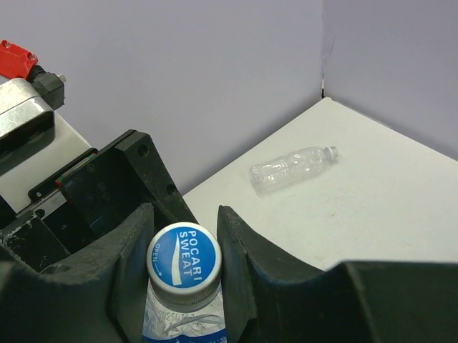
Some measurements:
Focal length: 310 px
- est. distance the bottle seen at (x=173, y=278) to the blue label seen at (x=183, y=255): 0.01 m.
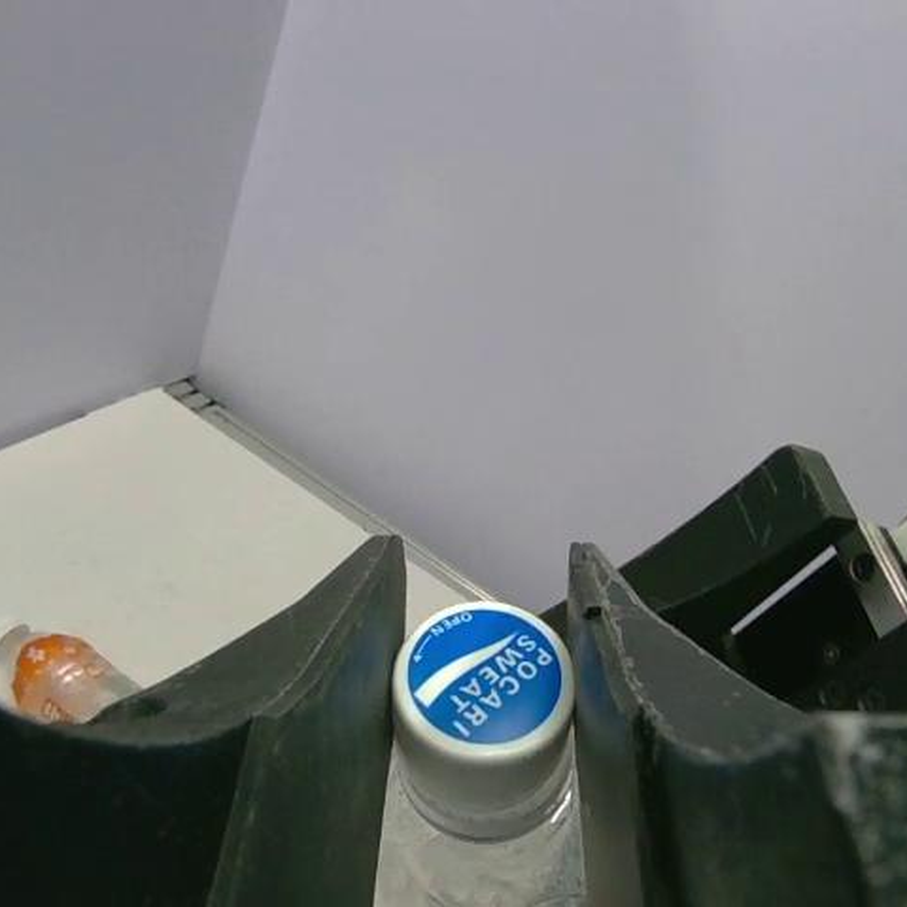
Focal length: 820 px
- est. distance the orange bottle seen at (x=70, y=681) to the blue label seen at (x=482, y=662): 0.62 m.
